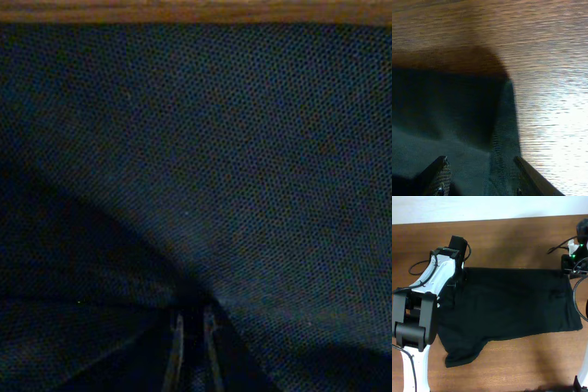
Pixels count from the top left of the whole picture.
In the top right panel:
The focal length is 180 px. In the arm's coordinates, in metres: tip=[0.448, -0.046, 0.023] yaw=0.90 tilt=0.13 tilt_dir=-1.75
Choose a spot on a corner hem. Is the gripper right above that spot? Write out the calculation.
Corner hem: pixel (499, 138)
Spot straight below the gripper: (484, 132)
Offset right in the picture ≈ 0.010 m
Offset up in the picture ≈ -0.005 m
Picture right, in the arm's axes = (cos(yaw), sin(yaw)) = (cos(0.90), sin(0.90)) = (0.622, 0.783)
Picture up, in the arm's axes = (-sin(yaw), cos(yaw)) = (-0.783, 0.622)
Move = offset right × picture right + offset up × picture up = 0.010 × (0.622, 0.783) + (-0.005) × (-0.783, 0.622) = (0.010, 0.005) m
Target = tip + move = (0.448, -0.046) + (0.010, 0.005) = (0.458, -0.041) m
Distance to move = √(0.010² + 0.005²) = 0.011 m
Lined up (within 0.02 m)? 0.011 < 0.02, so yes
